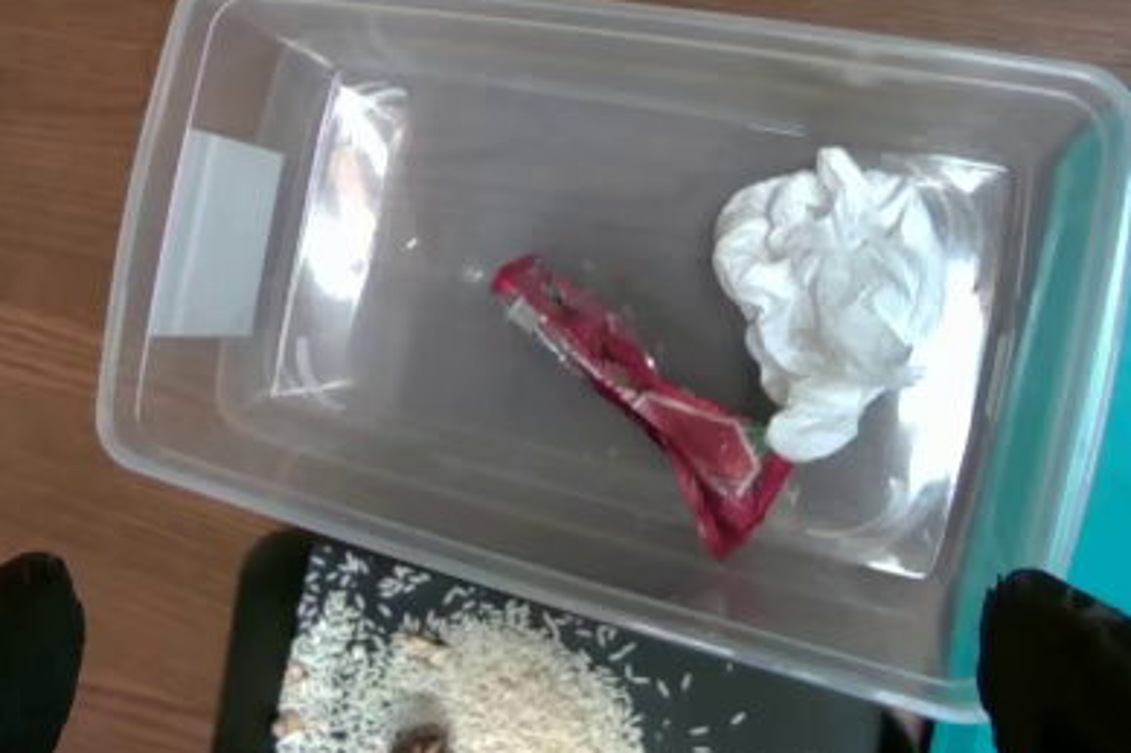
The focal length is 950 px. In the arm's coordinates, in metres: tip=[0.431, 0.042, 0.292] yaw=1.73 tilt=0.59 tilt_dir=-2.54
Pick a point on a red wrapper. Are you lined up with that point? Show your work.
Red wrapper: pixel (728, 472)
Spot straight below the gripper: (729, 414)
Gap right in the image ≈ 0.000 m
Gap up in the image ≈ -0.021 m
Image right, in the arm's axes = (cos(yaw), sin(yaw)) = (cos(1.73), sin(1.73)) = (-0.159, 0.987)
Image up, in the arm's axes = (-sin(yaw), cos(yaw)) = (-0.987, -0.159)
Move = gap right × image right + gap up × image up = 0.000 × (-0.159, 0.987) + (-0.021) × (-0.987, -0.159) = (0.021, 0.003) m
Goal = tip + move = (0.431, 0.042) + (0.021, 0.003) = (0.452, 0.045) m
Distance to move = √(0.021² + 0.003²) = 0.021 m
Lined up (within 0.02 m)? 0.021 ≥ 0.02, so no
